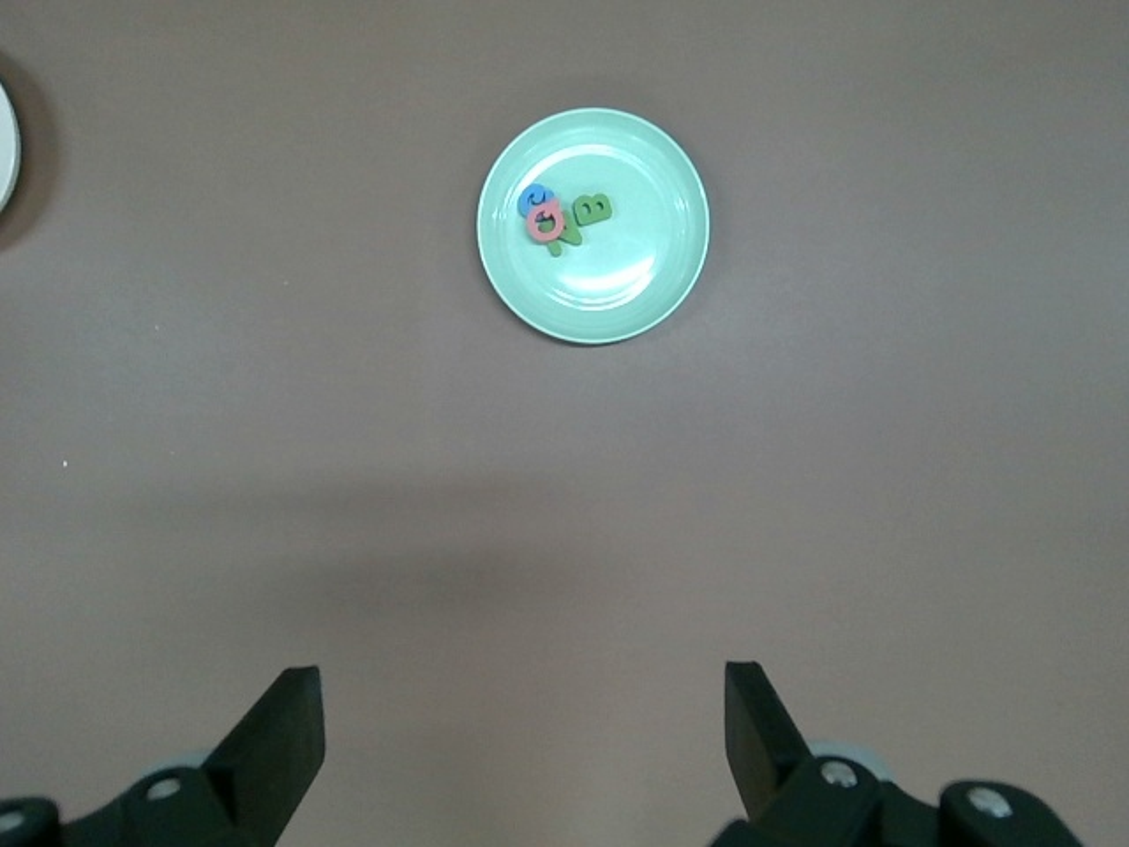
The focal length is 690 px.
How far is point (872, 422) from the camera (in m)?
0.612
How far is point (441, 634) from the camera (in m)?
0.626
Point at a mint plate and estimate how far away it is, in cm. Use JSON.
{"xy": [618, 284], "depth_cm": 60.1}
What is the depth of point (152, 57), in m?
0.597
